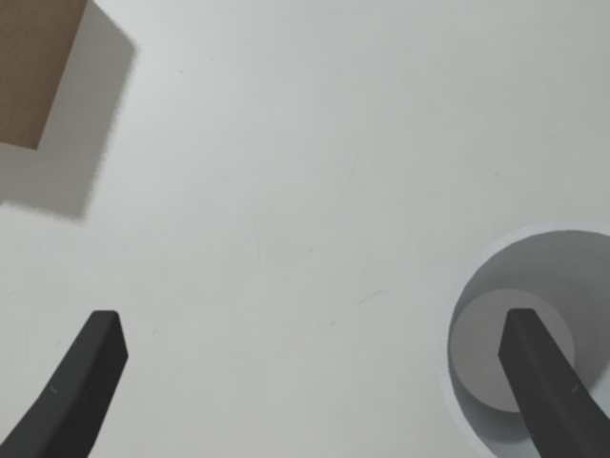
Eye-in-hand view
Need depth of the surface at column 565, row 79 from the camera. In millimeters, please.
Answer: Around 252 millimeters
How far is the surface at column 335, row 343 from where the picture was taken in millimeters?
Answer: Around 241 millimeters
Which of the surface at column 395, row 321 and the surface at column 508, row 443 is at the front, depth-wise?
Answer: The surface at column 508, row 443
Give me the direct distance from the surface at column 508, row 443 to the surface at column 335, row 343. In millimeters, please.
Answer: Around 81 millimeters
distance from camera to the surface at column 85, row 302 in millimeters?
Answer: Around 255 millimeters
